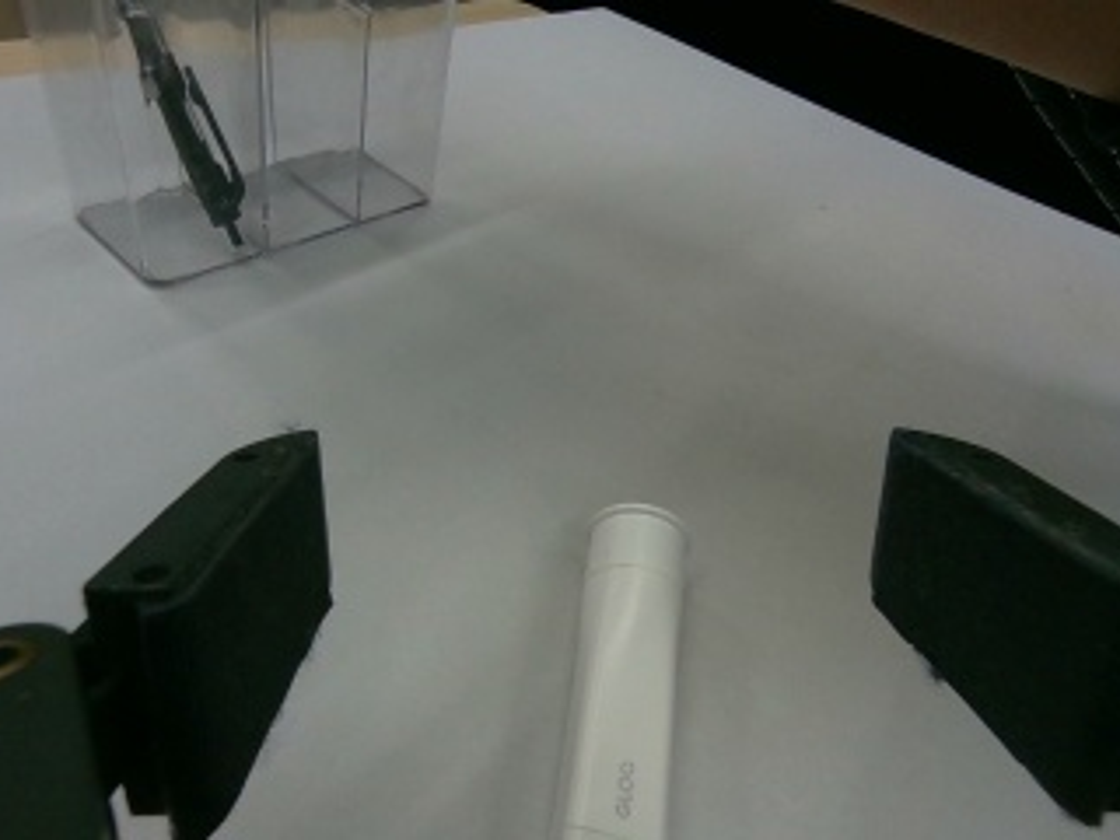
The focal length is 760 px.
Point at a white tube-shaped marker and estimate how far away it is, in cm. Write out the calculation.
Pixel: (624, 677)
Endpoints: (574, 669), (672, 676)
Apparent size = √((672 − 574)² + (676 − 669)²) = 98 px
Actual size ≈ 2.1 cm
Distance = focal length × actual size / apparent size = 760 × 2.1 / 98 = 16.3 cm
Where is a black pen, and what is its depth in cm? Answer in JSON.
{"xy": [187, 120], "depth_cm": 22.2}
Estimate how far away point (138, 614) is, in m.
0.063
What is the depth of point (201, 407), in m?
0.216
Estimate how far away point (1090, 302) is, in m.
0.386
